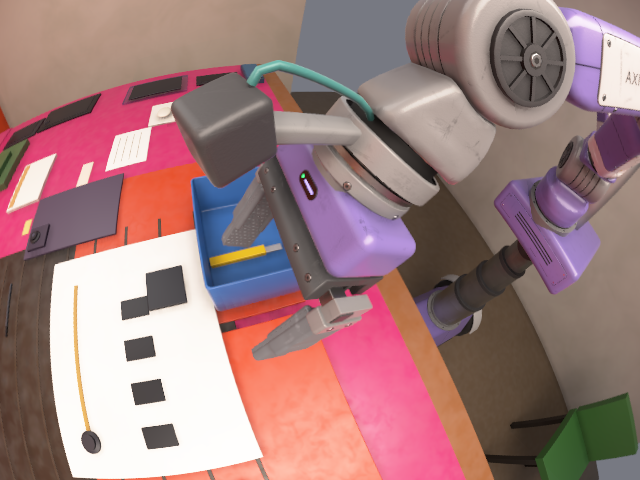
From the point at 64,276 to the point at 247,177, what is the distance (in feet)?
1.80

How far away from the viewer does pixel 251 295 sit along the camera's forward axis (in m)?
0.50

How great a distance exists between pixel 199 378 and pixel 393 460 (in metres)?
0.43

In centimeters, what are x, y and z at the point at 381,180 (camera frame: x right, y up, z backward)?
(2.5, 2.4, -10.6)

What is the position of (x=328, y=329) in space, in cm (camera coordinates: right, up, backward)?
(0.5, -4.7, -13.7)

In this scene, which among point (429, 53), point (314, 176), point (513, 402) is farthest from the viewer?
point (513, 402)

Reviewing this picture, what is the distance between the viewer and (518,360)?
1379 millimetres

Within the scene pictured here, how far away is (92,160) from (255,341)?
87.5cm

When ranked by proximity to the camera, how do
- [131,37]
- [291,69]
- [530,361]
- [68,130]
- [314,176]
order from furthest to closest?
[530,361] → [131,37] → [68,130] → [314,176] → [291,69]

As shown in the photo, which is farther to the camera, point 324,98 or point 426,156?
point 324,98

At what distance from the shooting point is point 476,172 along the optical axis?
1.88 m

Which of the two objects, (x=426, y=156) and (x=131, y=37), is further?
(x=131, y=37)

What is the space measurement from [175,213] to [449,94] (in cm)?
69.3

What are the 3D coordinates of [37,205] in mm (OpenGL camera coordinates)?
(-972, 119, -544)

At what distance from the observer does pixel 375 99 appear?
0.10 meters

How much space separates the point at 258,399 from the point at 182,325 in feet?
0.69

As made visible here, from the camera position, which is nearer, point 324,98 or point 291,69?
point 291,69

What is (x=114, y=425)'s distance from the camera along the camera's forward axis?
0.32m

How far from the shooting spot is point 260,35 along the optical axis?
138.9 centimetres

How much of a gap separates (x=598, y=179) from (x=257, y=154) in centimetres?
60.7

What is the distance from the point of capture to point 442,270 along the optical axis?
1.69m

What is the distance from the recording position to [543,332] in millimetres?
1465

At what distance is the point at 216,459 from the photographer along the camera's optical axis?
340 mm
